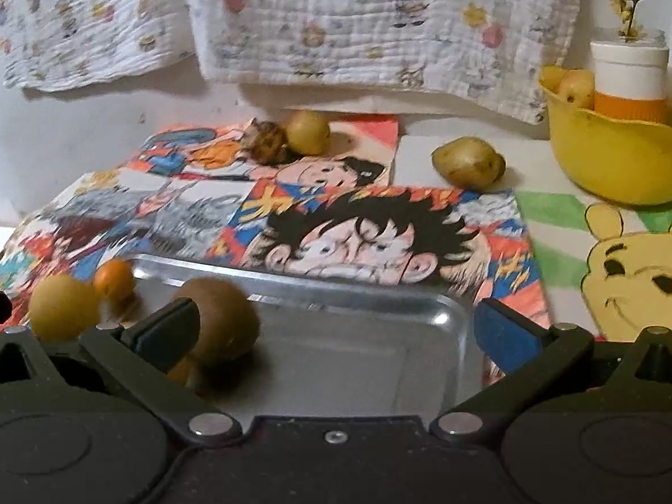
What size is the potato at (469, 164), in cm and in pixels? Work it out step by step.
Real span ≈ 6.0 cm
Endpoints: (447, 142), (492, 187)
Span in pixels = √((492 − 447)² + (187 − 142)²) = 64 px
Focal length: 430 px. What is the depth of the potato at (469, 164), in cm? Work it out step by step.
Distance from the camera = focal length × real span ÷ span in pixels = 430 × 6.0 ÷ 64 = 40.3 cm
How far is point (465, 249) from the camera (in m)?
0.330
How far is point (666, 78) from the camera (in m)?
0.299
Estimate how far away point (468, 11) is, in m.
0.427
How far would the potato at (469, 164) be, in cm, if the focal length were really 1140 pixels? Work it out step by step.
Distance from the camera = focal length × real span ÷ span in pixels = 1140 × 6.0 ÷ 64 = 106.9 cm
